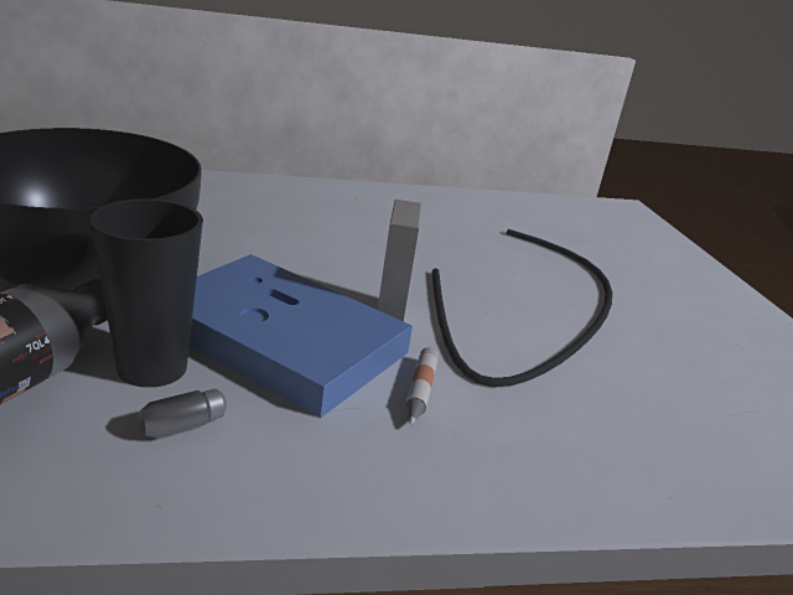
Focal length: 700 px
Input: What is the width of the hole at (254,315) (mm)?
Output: 21
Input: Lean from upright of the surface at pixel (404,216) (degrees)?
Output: 90
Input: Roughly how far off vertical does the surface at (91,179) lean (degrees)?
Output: 20
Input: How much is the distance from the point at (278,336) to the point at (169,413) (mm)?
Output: 103
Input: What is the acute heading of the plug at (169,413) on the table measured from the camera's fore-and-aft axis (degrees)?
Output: 50
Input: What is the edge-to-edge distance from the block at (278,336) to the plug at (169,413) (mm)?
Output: 39
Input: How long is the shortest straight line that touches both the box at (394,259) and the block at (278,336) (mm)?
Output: 6
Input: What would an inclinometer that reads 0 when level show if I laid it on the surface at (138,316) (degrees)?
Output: 85
